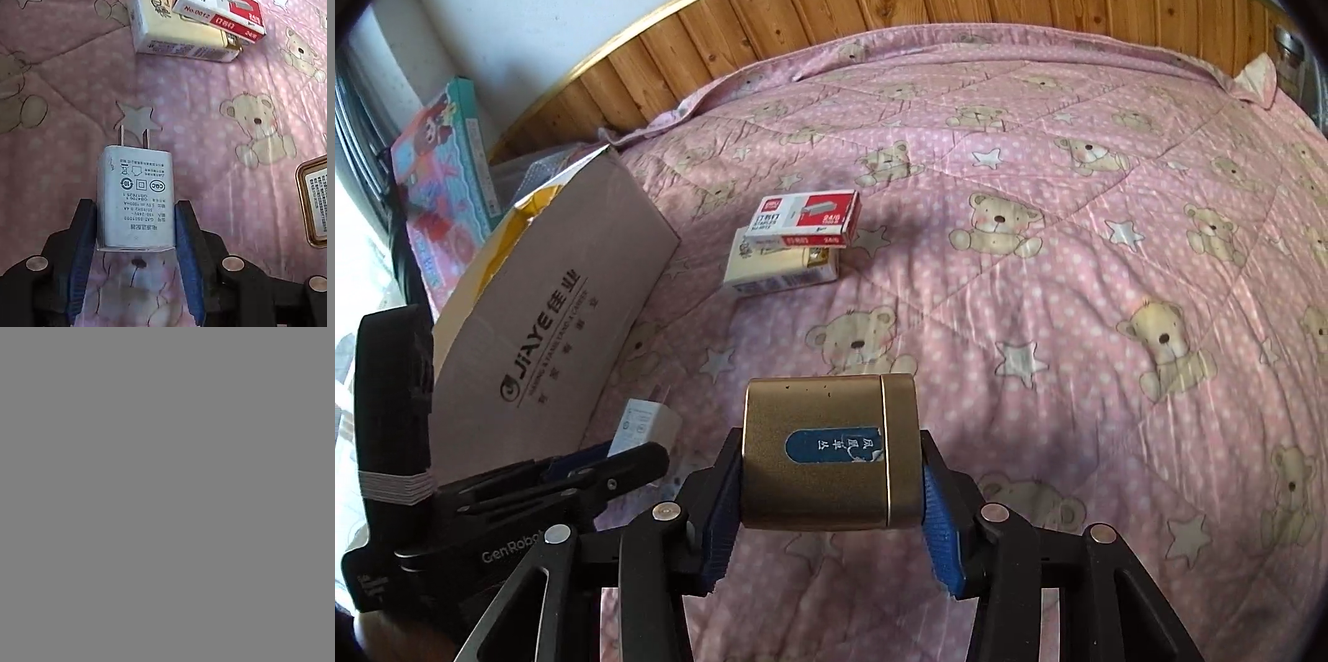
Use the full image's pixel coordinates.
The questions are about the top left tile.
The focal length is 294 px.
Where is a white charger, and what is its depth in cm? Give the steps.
Location: (135, 198)
Edge pixels: (135, 147), (135, 251)
Apparent span = 251 - 147 = 104 px
True span: about 4.3 cm
Depth = focal length * true span / apparent span = 294 * 4.3 / 104 = 12.2 cm
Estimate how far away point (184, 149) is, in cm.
17.2
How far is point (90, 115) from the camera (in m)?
0.164
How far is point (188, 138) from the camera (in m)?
0.175
